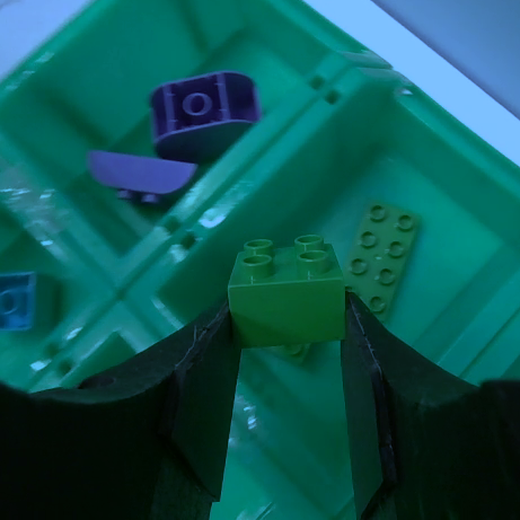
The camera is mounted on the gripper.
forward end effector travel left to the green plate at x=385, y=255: 0.073 m
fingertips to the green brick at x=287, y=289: 0.031 m
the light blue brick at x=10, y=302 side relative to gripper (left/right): Left
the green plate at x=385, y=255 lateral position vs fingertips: Right: 0.048 m
